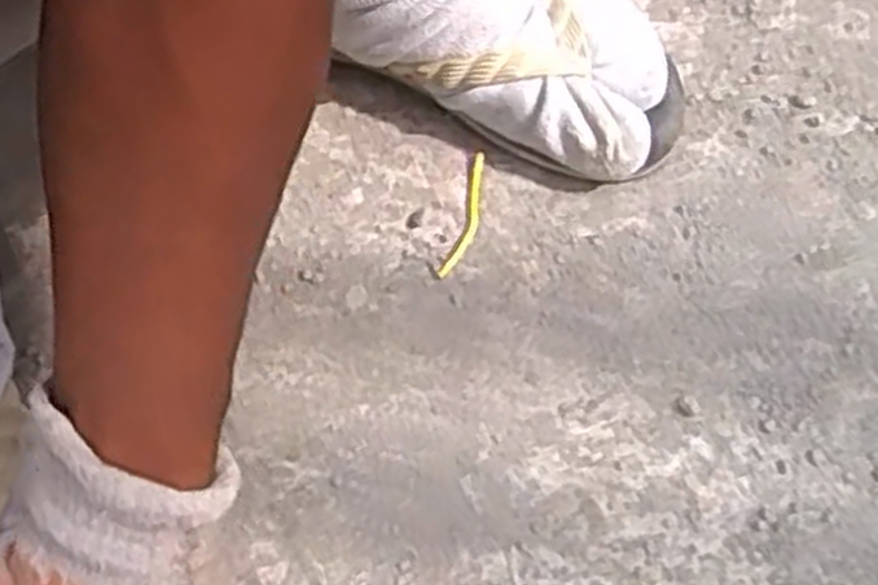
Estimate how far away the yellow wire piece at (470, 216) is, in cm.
50.1
